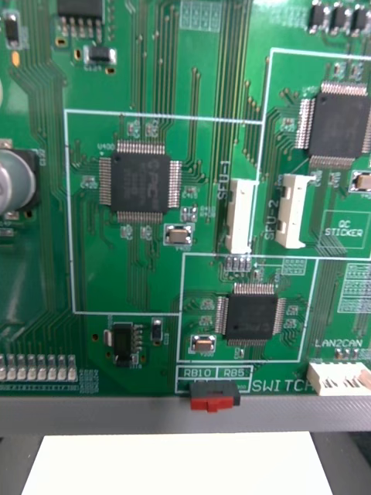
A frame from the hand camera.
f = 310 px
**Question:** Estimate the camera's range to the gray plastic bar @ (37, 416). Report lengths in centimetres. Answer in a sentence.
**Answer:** The image puts the gray plastic bar @ (37, 416) at a depth of 6.5 centimetres.

